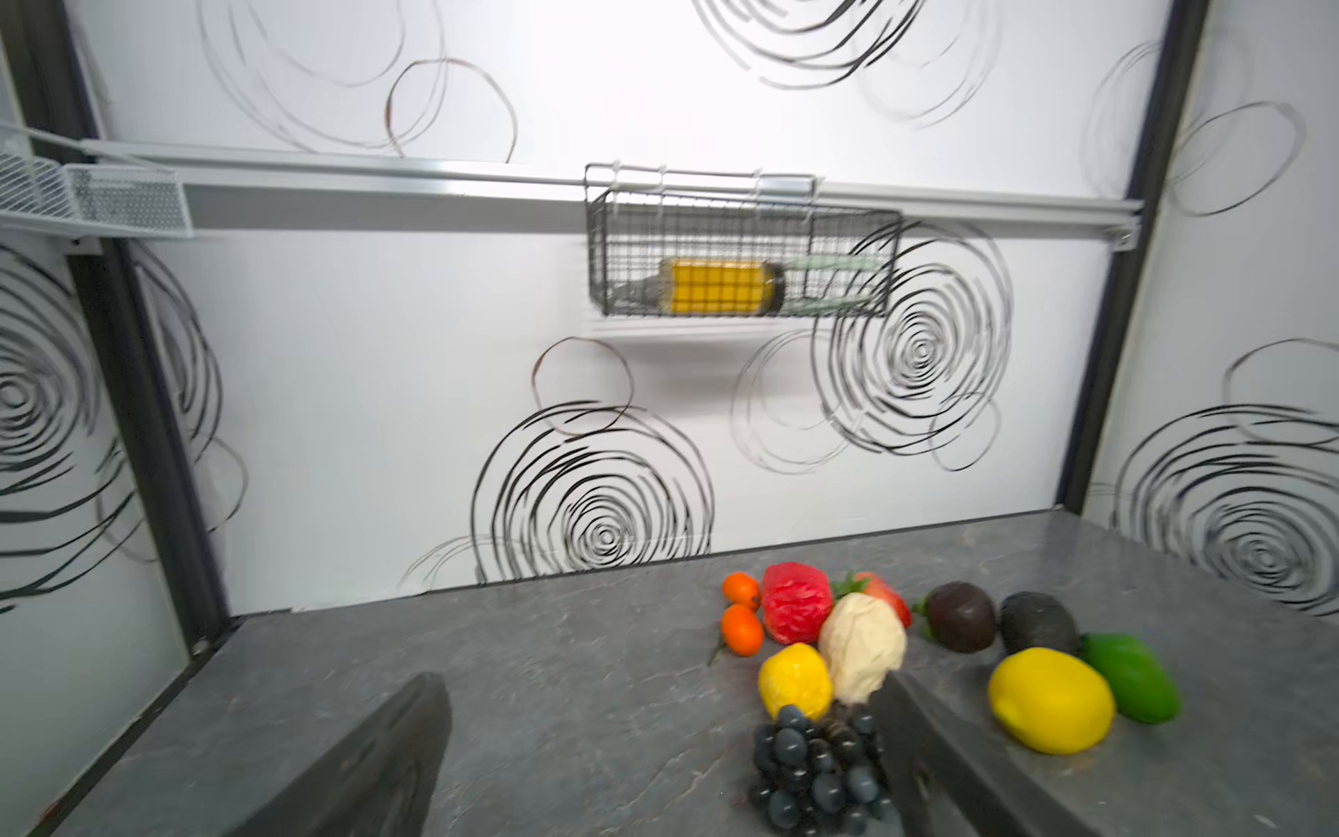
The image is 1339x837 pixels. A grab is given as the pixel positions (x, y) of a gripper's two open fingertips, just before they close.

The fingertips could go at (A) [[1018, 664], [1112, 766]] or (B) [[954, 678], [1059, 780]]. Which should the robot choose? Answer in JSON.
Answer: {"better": "A", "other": "misses"}

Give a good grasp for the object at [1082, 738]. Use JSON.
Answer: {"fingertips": [[987, 672], [1114, 748]]}

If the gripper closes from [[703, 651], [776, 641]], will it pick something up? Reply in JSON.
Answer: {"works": false, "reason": "blocked"}

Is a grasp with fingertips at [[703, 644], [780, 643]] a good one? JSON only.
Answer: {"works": false, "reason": "blocked"}

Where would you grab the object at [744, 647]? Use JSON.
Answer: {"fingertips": [[707, 630], [776, 664]]}

